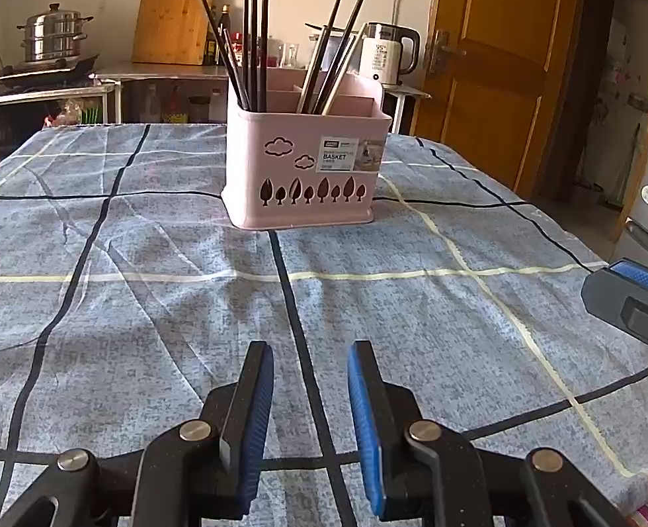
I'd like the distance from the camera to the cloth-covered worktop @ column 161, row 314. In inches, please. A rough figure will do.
10 in
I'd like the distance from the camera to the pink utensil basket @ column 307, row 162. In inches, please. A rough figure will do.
14 in
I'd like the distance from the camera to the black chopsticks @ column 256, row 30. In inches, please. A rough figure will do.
12 in
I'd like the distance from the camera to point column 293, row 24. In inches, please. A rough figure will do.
60 in
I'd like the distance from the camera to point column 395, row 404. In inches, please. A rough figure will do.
4 in
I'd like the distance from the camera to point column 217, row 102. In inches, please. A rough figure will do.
61 in
